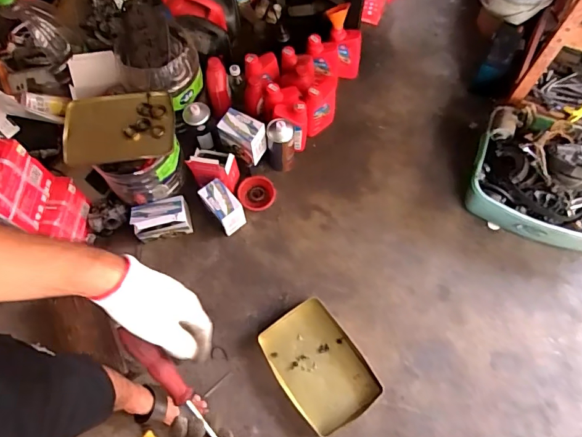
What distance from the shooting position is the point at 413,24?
178.5 centimetres

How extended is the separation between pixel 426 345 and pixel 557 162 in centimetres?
63.0

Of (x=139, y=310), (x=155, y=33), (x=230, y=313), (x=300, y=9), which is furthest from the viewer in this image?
(x=300, y=9)

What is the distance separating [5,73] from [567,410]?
1897mm

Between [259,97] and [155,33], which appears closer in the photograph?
[155,33]

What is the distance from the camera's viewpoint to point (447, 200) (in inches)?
57.78

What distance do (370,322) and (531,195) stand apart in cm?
57.8

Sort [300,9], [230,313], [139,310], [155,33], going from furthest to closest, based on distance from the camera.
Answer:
[300,9]
[230,313]
[155,33]
[139,310]

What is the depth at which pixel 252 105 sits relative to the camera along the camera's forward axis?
1.412 metres

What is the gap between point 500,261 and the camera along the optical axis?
1412 mm

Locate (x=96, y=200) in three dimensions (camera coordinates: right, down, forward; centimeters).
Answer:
(-64.5, -5.9, 138.5)

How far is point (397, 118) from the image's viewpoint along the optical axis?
63.17 inches

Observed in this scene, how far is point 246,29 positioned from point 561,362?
1496mm

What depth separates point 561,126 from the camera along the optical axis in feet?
4.292

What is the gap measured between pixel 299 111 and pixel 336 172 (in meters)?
0.283

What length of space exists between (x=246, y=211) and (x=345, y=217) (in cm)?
32.7

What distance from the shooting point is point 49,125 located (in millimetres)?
1324

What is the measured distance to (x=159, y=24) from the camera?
1.120 m

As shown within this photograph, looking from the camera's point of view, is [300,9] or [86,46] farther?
[300,9]

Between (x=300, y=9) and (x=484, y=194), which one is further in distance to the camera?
(x=300, y=9)

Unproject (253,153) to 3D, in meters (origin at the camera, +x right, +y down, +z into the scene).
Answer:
(-0.120, -0.202, 1.327)

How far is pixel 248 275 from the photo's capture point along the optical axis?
4.489 feet

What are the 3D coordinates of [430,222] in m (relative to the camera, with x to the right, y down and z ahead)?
(0.445, 0.011, 1.434)
